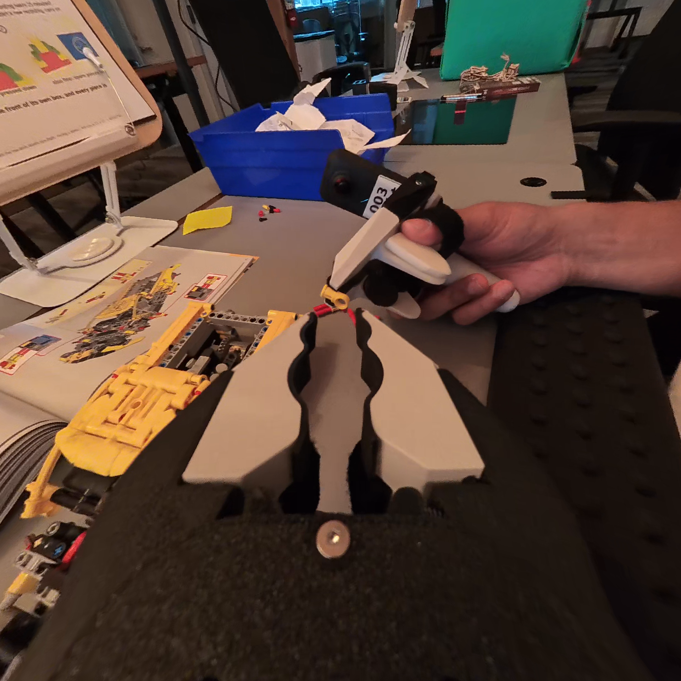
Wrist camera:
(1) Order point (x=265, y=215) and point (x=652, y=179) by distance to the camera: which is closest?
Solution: point (x=265, y=215)
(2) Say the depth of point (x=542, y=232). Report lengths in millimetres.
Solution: about 202 millimeters
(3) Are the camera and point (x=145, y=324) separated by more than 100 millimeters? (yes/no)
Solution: yes
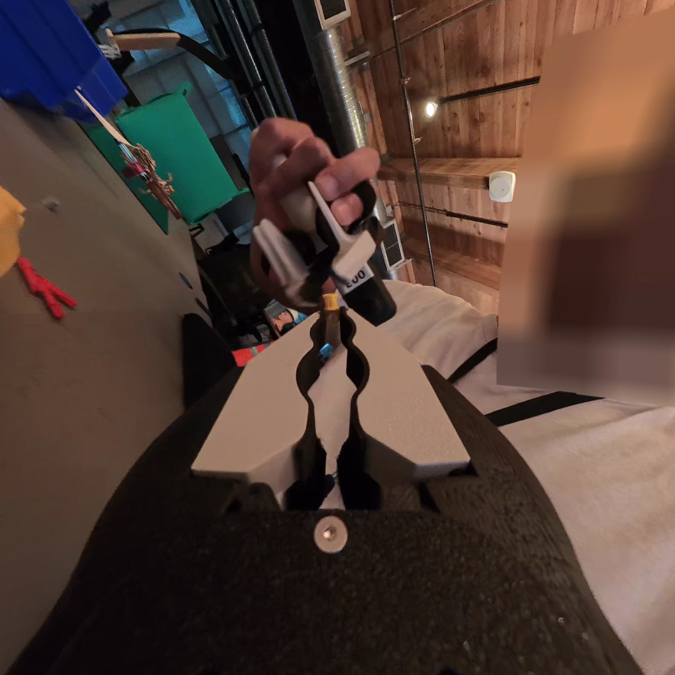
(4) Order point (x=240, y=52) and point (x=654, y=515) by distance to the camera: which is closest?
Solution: point (x=654, y=515)
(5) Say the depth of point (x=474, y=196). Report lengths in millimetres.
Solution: about 3283 millimeters
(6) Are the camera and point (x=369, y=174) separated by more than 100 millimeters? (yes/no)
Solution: yes
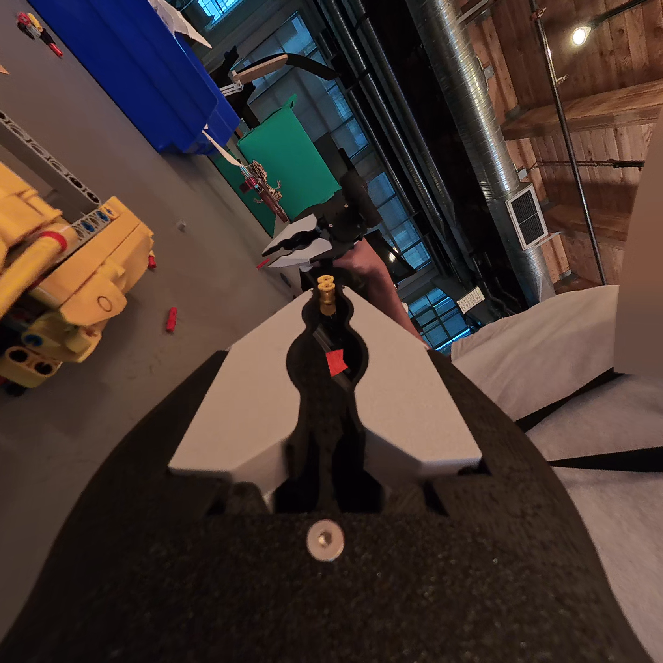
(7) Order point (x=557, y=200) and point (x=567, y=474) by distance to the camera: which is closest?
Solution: point (x=567, y=474)
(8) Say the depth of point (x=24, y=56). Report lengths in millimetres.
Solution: about 252 millimeters
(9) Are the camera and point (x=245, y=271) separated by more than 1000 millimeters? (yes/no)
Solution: no
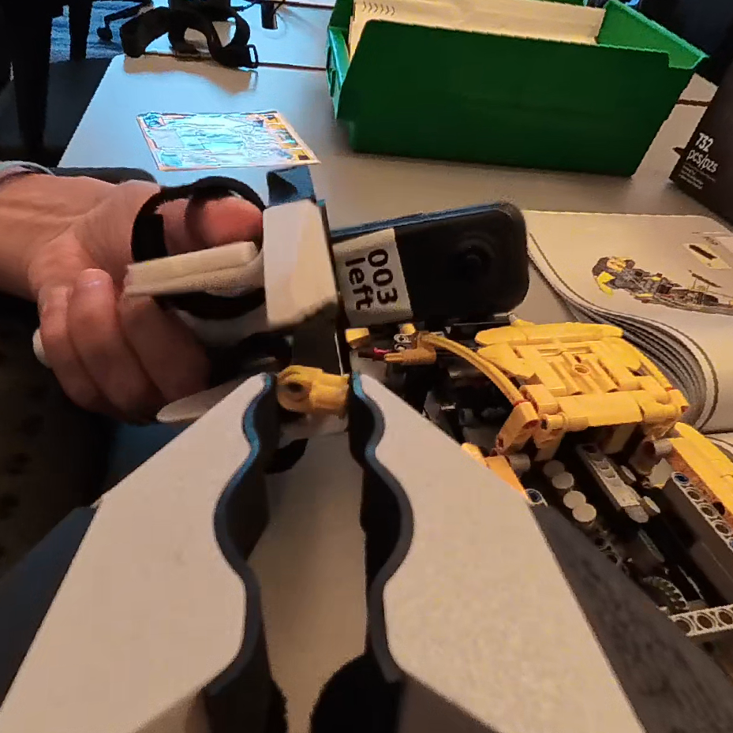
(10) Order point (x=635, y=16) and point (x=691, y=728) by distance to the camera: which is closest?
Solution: point (x=691, y=728)
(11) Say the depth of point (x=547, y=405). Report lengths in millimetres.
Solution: about 235 millimeters
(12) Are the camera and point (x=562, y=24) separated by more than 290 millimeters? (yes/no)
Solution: yes
